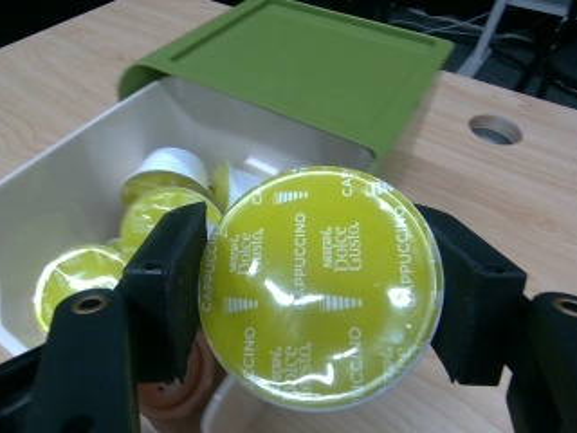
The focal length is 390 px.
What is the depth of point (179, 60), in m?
0.215
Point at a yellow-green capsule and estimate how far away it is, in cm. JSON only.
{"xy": [323, 285], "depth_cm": 8.0}
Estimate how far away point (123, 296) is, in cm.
7.0
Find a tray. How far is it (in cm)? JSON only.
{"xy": [54, 193], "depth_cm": 19.4}
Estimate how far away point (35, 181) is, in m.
0.182
